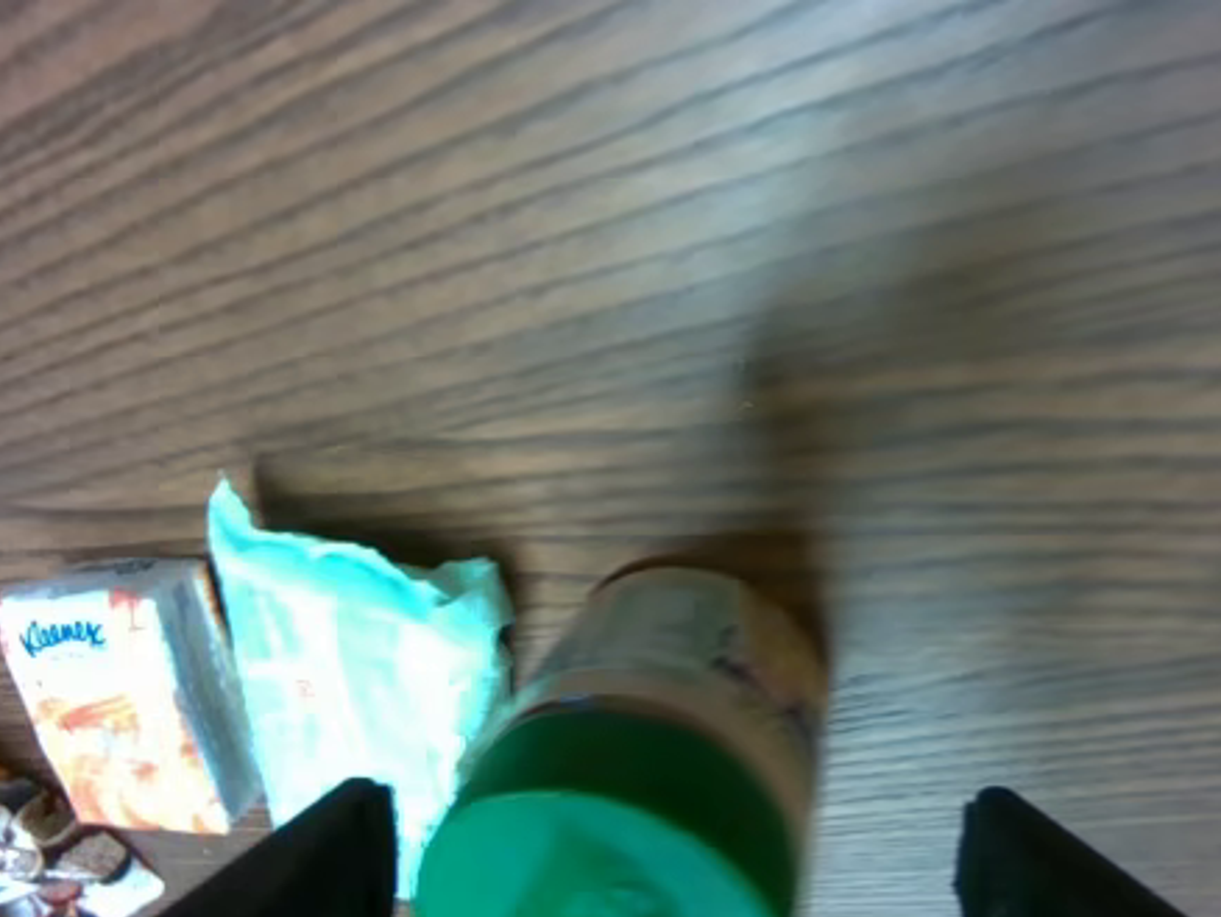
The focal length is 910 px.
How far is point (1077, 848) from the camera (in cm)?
7.6
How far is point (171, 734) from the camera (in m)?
0.24
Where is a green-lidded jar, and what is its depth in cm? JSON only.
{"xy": [611, 862], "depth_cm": 14.4}
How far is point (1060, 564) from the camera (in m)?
0.20
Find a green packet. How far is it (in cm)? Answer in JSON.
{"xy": [369, 636], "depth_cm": 20.6}
